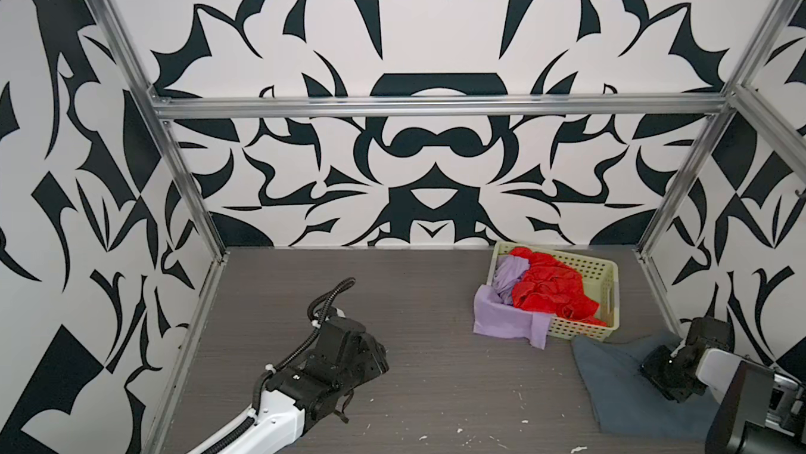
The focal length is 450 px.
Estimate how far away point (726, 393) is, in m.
0.544
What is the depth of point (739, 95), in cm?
90.1
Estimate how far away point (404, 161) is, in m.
1.083
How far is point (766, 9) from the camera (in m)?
0.832
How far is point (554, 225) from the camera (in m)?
1.223
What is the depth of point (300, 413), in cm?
56.1
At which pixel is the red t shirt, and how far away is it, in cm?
(551, 286), 102.4 cm
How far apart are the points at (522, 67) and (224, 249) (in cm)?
90.0
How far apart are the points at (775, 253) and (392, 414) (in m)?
0.793
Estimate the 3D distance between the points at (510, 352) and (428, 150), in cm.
50.5
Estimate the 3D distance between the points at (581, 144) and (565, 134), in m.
0.052
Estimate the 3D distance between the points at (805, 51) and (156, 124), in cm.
124.5
